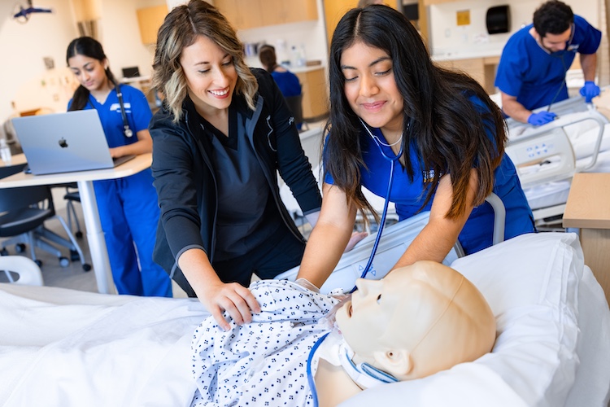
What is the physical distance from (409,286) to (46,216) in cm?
352

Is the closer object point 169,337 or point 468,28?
point 169,337

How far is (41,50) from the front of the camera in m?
7.17

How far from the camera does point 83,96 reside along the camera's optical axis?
119 inches

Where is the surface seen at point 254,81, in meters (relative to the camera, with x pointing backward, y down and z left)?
(-1.74, -0.34, 0.14)

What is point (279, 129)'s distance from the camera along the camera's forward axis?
186cm

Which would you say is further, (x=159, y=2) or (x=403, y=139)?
(x=159, y=2)

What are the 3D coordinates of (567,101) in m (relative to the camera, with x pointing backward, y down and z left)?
(-3.31, -0.55, -1.41)

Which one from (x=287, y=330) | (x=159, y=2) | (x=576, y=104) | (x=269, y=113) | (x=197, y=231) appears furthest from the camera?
(x=159, y=2)

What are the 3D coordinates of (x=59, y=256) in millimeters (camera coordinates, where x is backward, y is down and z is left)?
(-4125, 356, 1640)

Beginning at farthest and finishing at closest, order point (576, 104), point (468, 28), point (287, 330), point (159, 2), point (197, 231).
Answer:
point (159, 2) → point (468, 28) → point (576, 104) → point (197, 231) → point (287, 330)

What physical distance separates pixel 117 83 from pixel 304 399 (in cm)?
233

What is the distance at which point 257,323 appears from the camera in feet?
4.10

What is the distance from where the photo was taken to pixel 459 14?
6.63 m

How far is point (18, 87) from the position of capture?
6.79 metres

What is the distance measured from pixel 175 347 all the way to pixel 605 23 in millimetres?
4870

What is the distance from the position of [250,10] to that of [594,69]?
4.23m

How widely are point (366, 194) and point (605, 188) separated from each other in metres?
1.33

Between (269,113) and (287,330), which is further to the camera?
(269,113)

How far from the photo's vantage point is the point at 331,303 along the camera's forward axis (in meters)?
1.32

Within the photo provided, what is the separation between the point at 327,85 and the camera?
5.07 feet

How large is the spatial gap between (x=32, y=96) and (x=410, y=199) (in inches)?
254

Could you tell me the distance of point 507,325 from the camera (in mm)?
1033
